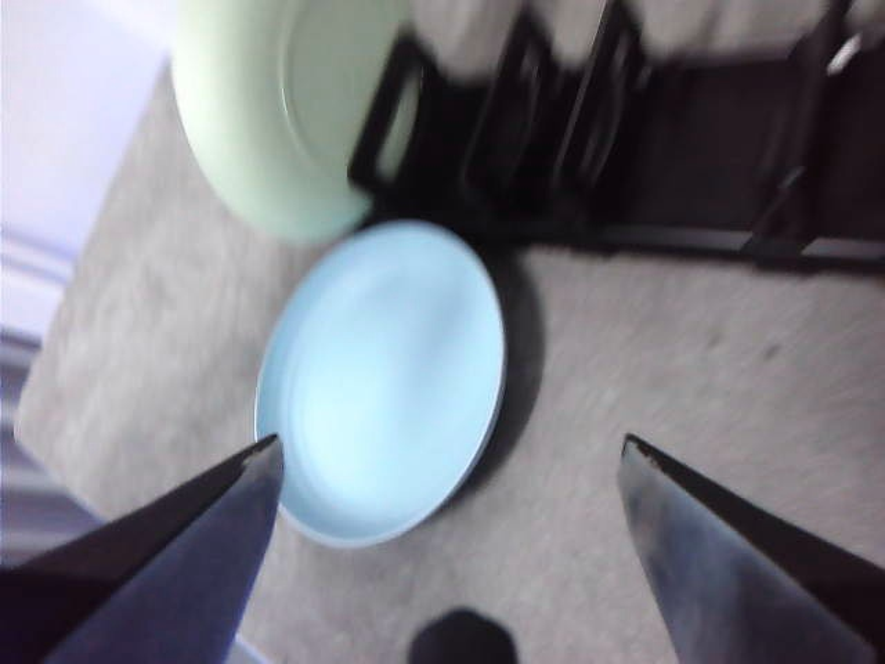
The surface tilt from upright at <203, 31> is 36 deg.
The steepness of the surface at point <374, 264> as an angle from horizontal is 46 deg.
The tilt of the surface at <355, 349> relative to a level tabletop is 3 deg.
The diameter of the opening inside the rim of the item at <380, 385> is 19 cm.
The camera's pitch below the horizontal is 49 deg.
